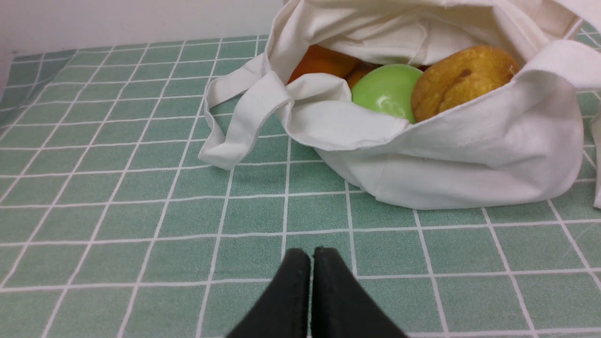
(1) What depth does the camera see the point at (181,89) at? Use centimeters.
Solution: Around 45 cm
(2) What depth does the camera see the point at (457,140) at? Use centimeters.
Solution: Around 23 cm
(3) What depth does the camera see the point at (391,210) at? Use centimeters.
Solution: Around 31 cm
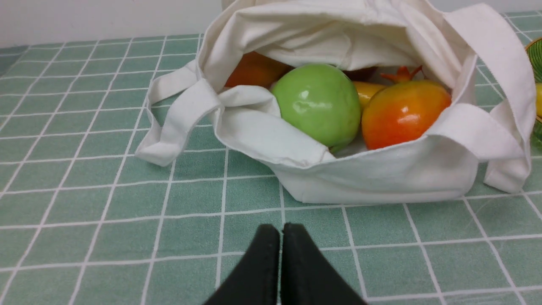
(4) What depth does the camera see the point at (145,119) at? Use centimeters.
Solution: Around 39 cm
(5) What depth does the camera see the point at (222,247) at? Use centimeters.
Solution: Around 27 cm
(6) What depth does the camera see the point at (131,206) at? Use centimeters.
Solution: Around 30 cm
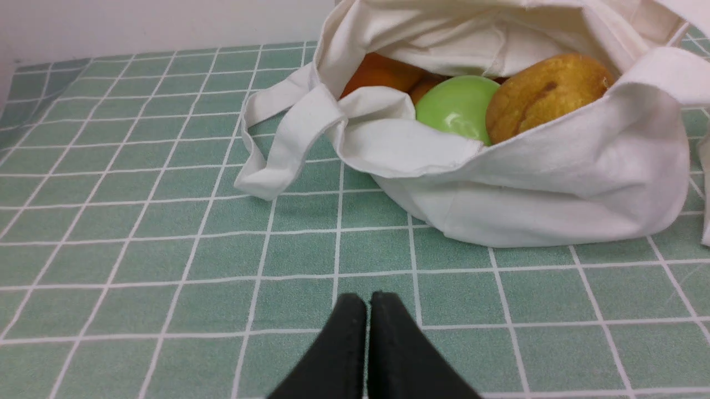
(7) What depth does the camera see the point at (143,158) at? Use centimeters.
Solution: Around 40 cm
(8) What depth does the camera see the point at (89,349) at? Use centimeters.
Solution: Around 27 cm
(9) What depth does the camera see the point at (30,119) at? Use centimeters.
Solution: Around 46 cm
